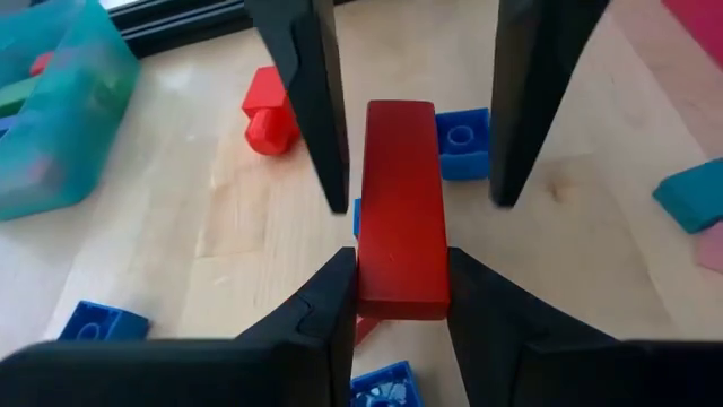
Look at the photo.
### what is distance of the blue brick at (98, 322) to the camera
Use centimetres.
19.1 cm

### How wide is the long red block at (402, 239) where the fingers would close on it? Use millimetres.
23 mm

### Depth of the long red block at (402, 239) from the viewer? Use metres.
0.100 m

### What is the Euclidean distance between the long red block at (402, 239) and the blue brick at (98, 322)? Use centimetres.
18.4 cm

